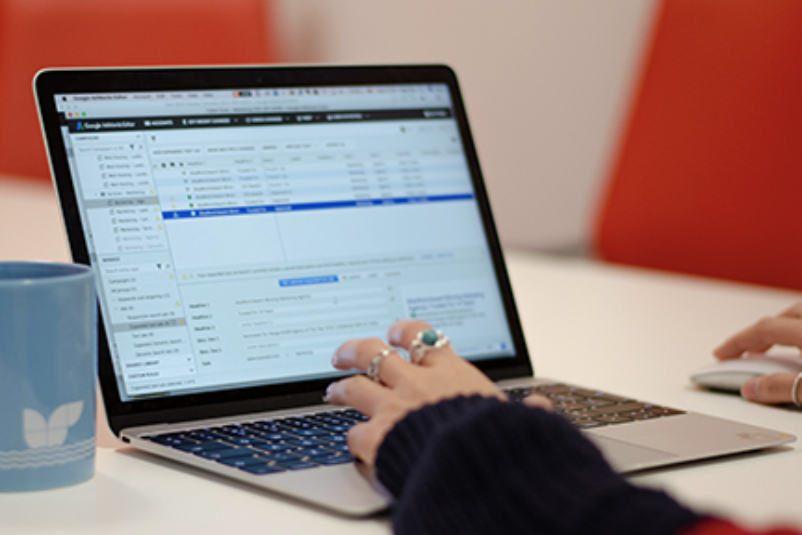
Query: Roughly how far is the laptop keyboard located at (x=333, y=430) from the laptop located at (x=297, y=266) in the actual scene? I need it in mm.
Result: Roughly 108 millimeters
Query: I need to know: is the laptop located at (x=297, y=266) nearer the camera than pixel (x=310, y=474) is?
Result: Nope
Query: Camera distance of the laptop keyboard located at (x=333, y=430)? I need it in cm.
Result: Roughly 75.5 centimeters
